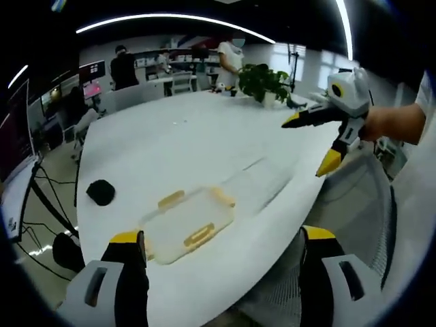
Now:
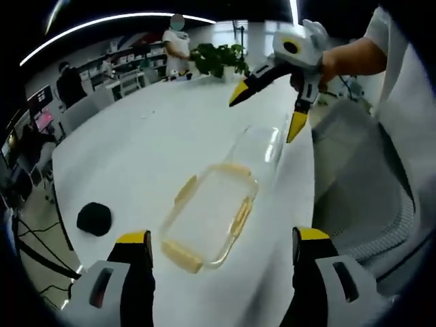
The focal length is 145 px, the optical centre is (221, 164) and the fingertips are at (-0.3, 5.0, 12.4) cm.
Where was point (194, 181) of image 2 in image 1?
[181, 194]
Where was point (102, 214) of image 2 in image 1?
[108, 191]
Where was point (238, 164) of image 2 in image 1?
[226, 193]
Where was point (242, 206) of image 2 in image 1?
[202, 229]
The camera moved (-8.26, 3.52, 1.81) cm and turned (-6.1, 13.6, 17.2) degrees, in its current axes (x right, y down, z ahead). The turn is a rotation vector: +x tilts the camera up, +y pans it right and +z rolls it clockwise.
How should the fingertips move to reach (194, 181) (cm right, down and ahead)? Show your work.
In image 1: (181, 194)
Lens distortion: small
Without the rotation = (181, 194) rotated by (6.1, -13.6, -17.2) degrees = (152, 197)
Parallax in x = 152 − 194 = -42 px
Pixels from centre = 152 − 221 = -69 px
Depth = (focal length × move right − pixels from centre × move ahead) / parallax = (145 × (-8.26) − (-69) × 1.81) / (-42) = (-1197.7 − (-124.89)) / (-42) = -1072.81 / (-42) = 25.5 cm
Right of the camera = (x − centre x) × depth / focal length = (194 − 221) × 25.5 / 145 = -4.7 cm
Down from the camera = (y − centre y) × depth / focal length = (181 − 164) × 25.5 / 145 = 3.0 cm
From the fingertips = (right, down, depth) − fingertips = (-4.7, 3.0, 25.5) − (-0.3, 5.0, 12.4) = (-4.4, -2.0, 13.1) cm
If I closed now, would that point be between the fingertips? no
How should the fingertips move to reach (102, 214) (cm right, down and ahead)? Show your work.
In image 1: (108, 191)
Lens distortion: too large to triangulate
Depth ≈ 18.4 cm
Right of the camera ≈ -21.7 cm
Down from the camera ≈ 9.1 cm
From the fingertips = (right, down, depth) − fingertips = (-21.7, 9.1, 18.4) − (-0.3, 5.0, 12.4) = (-21.4, 4.1, 6.0) cm
If I closed now, would that point be between the fingertips? no
